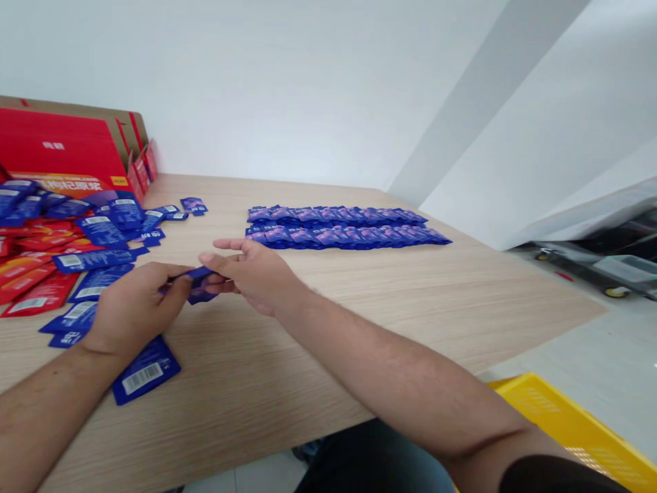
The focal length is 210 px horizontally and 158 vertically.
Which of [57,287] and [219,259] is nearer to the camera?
[219,259]

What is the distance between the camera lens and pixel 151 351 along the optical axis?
22.9cm

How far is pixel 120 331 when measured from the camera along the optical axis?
17.0 centimetres

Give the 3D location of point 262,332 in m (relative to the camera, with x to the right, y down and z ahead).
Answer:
(-0.102, 0.176, 0.314)

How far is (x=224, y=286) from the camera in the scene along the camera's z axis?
0.822 feet

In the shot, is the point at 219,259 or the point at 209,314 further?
the point at 209,314

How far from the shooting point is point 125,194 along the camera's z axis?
448 mm

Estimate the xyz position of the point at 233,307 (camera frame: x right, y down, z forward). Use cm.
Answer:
(-16.1, 13.8, 33.9)

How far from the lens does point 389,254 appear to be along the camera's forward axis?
0.612 meters

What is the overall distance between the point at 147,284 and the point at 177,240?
1.034 ft

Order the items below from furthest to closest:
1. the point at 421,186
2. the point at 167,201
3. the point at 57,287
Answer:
the point at 421,186
the point at 167,201
the point at 57,287

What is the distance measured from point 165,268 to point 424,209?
1.255 m

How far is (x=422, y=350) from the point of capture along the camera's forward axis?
0.788 ft

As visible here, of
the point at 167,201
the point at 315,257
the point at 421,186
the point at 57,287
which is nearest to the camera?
the point at 57,287

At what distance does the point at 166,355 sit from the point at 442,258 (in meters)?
0.666

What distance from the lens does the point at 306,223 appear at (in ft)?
2.080

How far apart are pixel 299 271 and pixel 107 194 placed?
54.4 centimetres

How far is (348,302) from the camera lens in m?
0.415

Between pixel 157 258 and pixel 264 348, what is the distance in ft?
1.023

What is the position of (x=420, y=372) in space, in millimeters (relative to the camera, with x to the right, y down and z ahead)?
(82, 155, 219)

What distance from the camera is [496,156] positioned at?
1.083 meters

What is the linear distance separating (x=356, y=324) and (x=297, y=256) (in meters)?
0.312

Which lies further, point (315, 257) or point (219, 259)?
point (315, 257)
